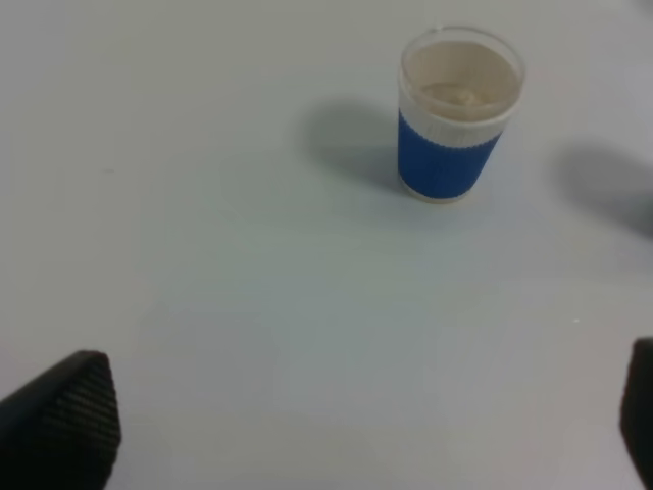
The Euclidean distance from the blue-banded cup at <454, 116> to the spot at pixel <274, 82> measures 18.6 cm.
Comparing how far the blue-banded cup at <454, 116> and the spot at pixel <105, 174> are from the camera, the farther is the spot at pixel <105, 174>.
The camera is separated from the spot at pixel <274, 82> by 47.2 cm.
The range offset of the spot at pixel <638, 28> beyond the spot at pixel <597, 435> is 18.2 cm.
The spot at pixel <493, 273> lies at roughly 38.8 cm from the camera.
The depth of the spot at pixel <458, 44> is 35.0 cm.
